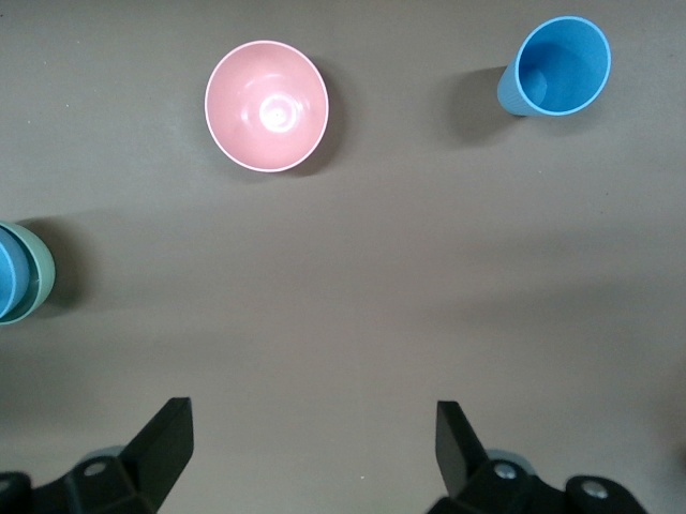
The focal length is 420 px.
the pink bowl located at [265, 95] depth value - 47.9 cm
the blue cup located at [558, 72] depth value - 43.6 cm
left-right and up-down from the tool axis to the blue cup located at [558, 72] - Right by 24.0 cm, then up by 22.5 cm
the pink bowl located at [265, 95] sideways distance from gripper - Left by 7.9 cm
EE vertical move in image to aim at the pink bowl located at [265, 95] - Up
